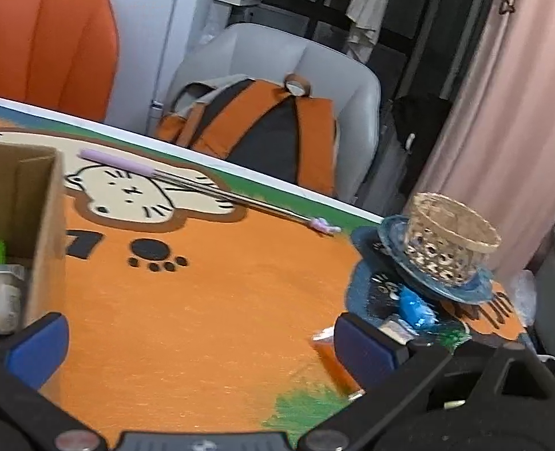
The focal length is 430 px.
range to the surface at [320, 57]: 91.4 centimetres
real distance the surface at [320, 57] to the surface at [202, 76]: 27.0 centimetres
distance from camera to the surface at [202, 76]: 88.5 centimetres
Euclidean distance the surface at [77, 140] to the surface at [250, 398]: 38.6 centimetres
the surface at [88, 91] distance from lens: 94.0 centimetres
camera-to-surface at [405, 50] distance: 300.4 centimetres
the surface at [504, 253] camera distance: 184.0 centimetres
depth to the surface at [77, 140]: 48.4 centimetres
